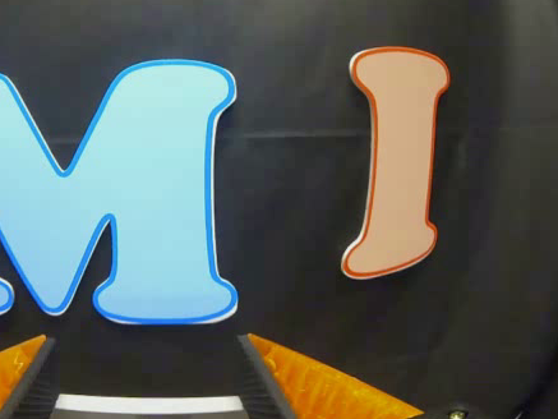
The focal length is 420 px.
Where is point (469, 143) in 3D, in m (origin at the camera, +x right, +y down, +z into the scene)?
(0.262, -0.087, 0.500)

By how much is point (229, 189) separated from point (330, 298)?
0.190 meters

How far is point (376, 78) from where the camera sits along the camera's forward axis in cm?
43.3

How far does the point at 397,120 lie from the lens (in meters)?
0.450

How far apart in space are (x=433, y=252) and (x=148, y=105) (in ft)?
1.310

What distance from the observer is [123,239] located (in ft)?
1.202

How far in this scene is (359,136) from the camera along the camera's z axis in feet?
1.440

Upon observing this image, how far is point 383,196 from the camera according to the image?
18.10 inches

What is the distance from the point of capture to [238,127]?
396 mm

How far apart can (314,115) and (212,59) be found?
12.4 centimetres

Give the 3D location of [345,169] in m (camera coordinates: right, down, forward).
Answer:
(0.074, -0.047, 0.440)

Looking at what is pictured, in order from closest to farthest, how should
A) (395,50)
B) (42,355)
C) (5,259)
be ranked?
(42,355) < (5,259) < (395,50)

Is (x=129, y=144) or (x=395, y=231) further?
(x=395, y=231)

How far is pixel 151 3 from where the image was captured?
35.9 centimetres

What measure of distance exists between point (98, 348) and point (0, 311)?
118 millimetres

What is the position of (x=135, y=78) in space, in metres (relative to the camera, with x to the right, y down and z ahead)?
(-0.130, -0.140, 0.348)

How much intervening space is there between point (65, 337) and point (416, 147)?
464 mm

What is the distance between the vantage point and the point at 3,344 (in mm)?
363

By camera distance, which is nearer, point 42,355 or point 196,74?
point 42,355

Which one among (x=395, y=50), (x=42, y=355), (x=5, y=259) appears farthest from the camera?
(x=395, y=50)

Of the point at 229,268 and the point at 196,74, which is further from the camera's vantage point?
the point at 229,268

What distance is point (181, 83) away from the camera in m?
0.362

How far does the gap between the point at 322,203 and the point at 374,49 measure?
205mm
